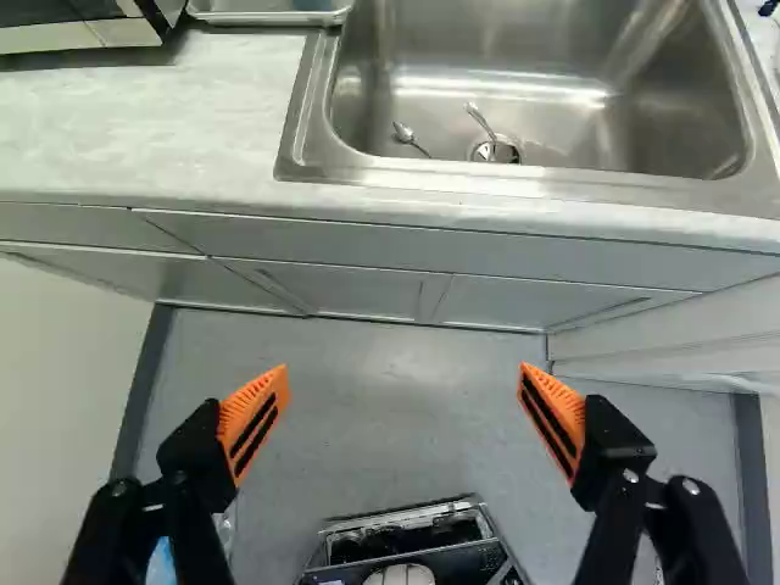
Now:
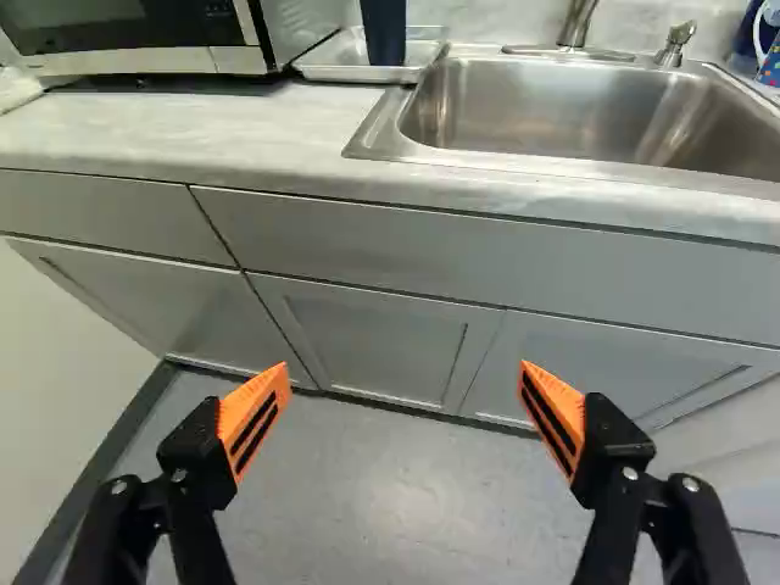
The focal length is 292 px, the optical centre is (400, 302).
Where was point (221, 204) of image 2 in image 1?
[168, 219]
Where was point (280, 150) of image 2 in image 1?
[212, 170]
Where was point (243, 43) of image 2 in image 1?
[123, 15]
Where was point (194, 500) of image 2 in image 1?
on the gripper
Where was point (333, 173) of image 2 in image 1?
[273, 201]
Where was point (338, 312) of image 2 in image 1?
[308, 276]
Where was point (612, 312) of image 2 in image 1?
[539, 274]
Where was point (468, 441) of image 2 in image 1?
[439, 340]
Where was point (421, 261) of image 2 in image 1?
[372, 251]
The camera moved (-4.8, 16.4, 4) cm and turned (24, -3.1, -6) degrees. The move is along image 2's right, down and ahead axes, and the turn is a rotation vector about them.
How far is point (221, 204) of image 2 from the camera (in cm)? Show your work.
Match in image 1: (168, 219)
Lens distortion: small
With the camera's turn undone = (168, 219) rotated by (-24, 3.1, 6) degrees = (205, 323)
Disparity in y = 323 - 204 = 119 px
Pixels from centre = 323 - 302 = 21 px
Depth = (focal length * move down - pixels from centre * move ahead) / disparity = (292 * 16.4 - 21 * 4) / 119 = (4788.8 - 84) / 119 = 4704.8 / 119 = 39.5 cm
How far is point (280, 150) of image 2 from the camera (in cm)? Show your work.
Match in image 1: (212, 170)
Lens distortion: small
With the camera's turn undone = (212, 170) rotated by (-24, 3.1, 6) degrees = (257, 287)
Disparity in y = 287 - 150 = 137 px
Pixels from centre = 287 - 302 = -15 px
Depth = (focal length * move down - pixels from centre * move ahead) / disparity = (292 * 16.4 - (-15) * 4) / 137 = (4788.8 - (-60)) / 137 = 4848.8 / 137 = 35.4 cm
